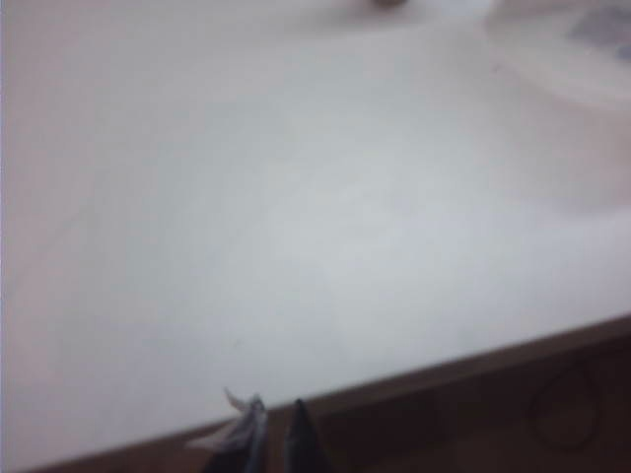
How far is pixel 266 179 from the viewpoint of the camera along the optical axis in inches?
7.95

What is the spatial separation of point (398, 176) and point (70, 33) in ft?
0.757

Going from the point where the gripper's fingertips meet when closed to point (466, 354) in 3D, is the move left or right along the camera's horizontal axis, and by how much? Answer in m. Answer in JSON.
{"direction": "right", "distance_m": 0.057}

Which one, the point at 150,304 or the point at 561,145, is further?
the point at 561,145

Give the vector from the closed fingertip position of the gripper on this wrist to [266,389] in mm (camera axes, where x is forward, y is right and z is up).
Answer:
(49, -9, -11)

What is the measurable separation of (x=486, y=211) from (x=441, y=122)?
0.194 ft

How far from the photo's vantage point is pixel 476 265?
17.2 cm

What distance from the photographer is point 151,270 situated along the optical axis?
17.3 centimetres

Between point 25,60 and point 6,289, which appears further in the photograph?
point 25,60

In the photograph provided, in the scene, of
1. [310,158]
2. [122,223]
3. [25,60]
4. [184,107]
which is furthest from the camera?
[25,60]

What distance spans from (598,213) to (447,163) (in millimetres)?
65

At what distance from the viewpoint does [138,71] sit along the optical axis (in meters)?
0.254

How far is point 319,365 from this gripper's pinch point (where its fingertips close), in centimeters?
5.5

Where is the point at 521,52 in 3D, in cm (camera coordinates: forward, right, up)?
(26.0, 11.4, 10.7)

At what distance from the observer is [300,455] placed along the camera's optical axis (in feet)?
0.255

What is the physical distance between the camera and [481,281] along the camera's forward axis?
0.550 ft

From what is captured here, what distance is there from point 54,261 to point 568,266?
198mm

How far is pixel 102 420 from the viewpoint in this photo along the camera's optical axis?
13.9 centimetres

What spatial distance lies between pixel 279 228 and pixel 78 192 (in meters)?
0.092

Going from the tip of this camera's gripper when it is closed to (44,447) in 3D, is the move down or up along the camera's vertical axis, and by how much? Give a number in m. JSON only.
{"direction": "down", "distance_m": 0.025}

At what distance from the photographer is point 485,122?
0.733ft

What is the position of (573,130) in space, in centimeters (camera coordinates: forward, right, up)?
(21.9, 12.1, 5.2)

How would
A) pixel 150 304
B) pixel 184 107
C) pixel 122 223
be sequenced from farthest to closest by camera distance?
1. pixel 184 107
2. pixel 122 223
3. pixel 150 304

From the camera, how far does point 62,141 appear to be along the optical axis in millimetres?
220

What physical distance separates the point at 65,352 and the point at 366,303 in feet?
0.344

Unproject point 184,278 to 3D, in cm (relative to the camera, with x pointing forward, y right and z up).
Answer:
(17.1, -5.3, -1.6)

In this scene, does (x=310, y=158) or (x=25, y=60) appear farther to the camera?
(x=25, y=60)
